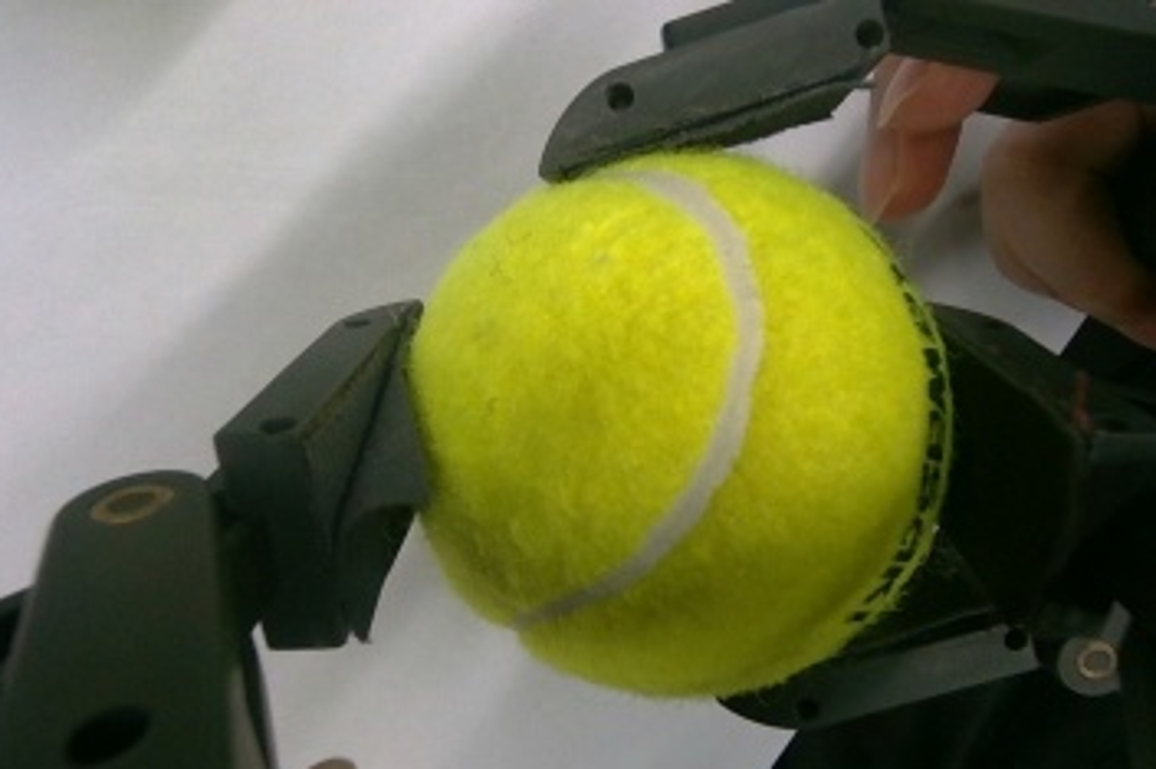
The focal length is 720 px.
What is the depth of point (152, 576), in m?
0.061
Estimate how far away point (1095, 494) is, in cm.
7.3
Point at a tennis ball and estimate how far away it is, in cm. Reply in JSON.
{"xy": [678, 386], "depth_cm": 7.3}
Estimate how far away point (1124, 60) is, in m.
0.085
